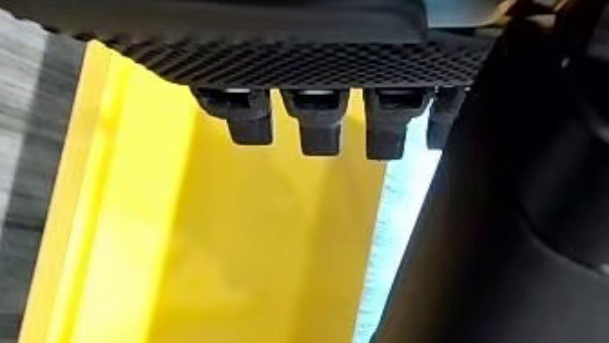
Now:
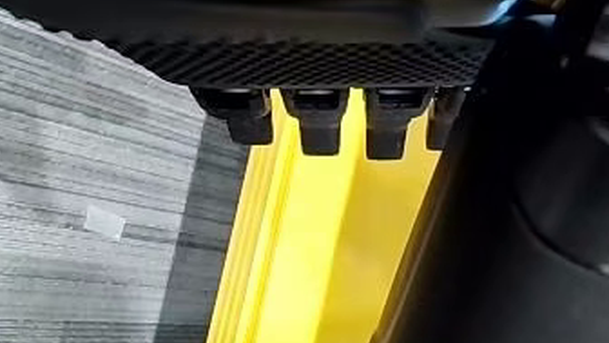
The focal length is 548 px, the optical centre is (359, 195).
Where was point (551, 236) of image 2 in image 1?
on the gripper
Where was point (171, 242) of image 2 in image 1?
out of view
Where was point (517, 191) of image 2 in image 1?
on the gripper
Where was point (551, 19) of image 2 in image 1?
on the gripper
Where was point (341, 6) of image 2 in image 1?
on the gripper
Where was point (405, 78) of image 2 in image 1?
on the gripper
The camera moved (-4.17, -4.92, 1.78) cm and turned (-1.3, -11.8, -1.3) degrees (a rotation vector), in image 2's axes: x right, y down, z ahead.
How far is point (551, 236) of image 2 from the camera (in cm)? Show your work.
Match in image 1: it moves with the camera, so can't triangulate
Depth ~ 6.6 cm
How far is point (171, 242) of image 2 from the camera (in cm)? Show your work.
Match in image 1: out of view, so can't triangulate
Depth ~ 65.0 cm
